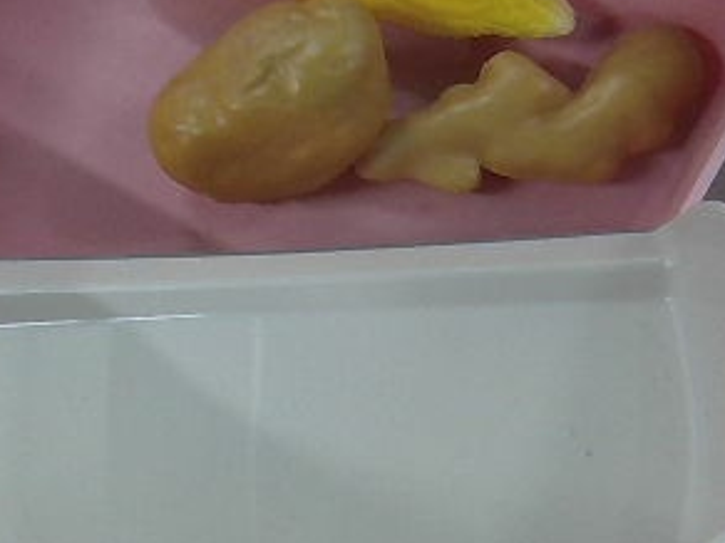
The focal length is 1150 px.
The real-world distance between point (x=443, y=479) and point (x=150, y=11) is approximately 29.7 centimetres.
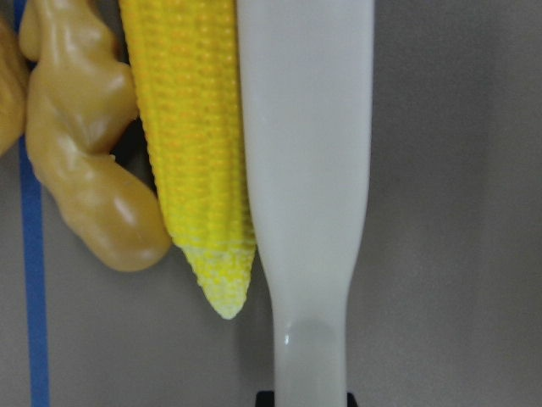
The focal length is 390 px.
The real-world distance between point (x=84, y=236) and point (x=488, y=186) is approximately 16.8 centimetres.
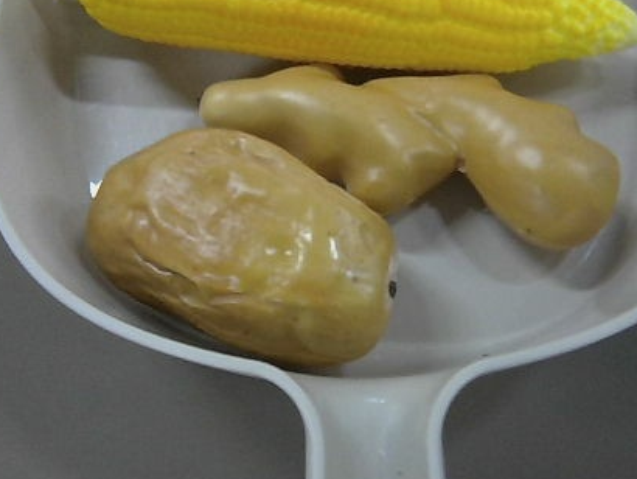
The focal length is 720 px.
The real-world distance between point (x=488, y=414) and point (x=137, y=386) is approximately 12.1 centimetres.
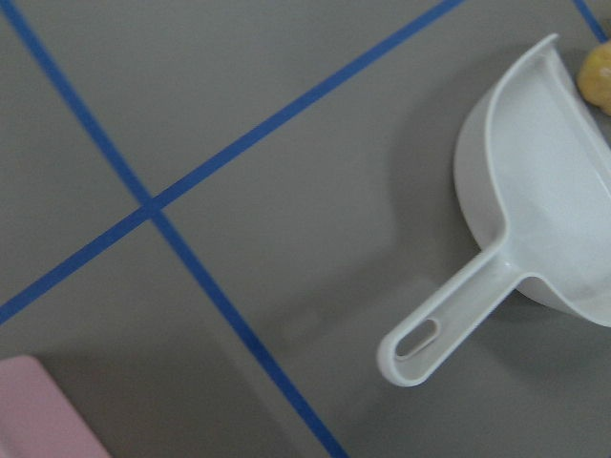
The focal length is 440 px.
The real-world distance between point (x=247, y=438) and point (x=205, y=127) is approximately 22.9 centimetres.
